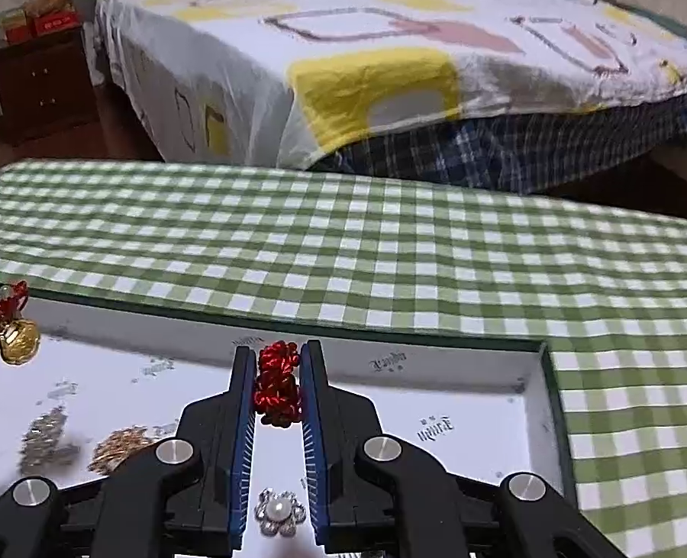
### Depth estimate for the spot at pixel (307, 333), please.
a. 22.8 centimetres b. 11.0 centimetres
a. 22.8 centimetres

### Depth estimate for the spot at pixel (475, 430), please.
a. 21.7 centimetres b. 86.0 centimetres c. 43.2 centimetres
a. 21.7 centimetres

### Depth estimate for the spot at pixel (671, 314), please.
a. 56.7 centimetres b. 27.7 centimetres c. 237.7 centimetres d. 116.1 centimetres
b. 27.7 centimetres

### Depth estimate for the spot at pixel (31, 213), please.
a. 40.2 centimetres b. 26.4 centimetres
a. 40.2 centimetres

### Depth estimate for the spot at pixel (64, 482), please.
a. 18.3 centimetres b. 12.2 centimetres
a. 18.3 centimetres

